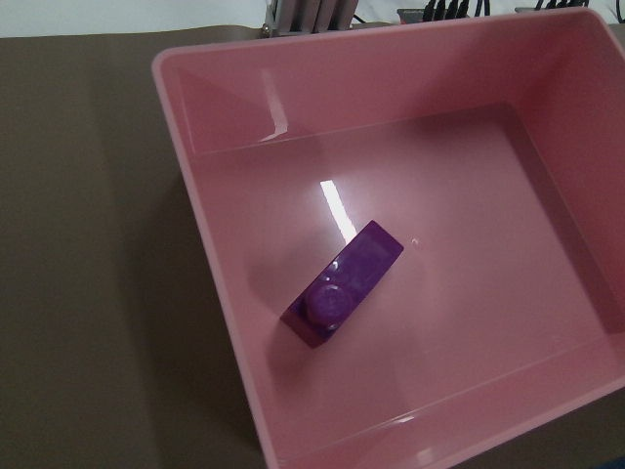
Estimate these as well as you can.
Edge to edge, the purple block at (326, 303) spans 1.2 inches.
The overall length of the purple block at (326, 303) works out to 3.7 inches.
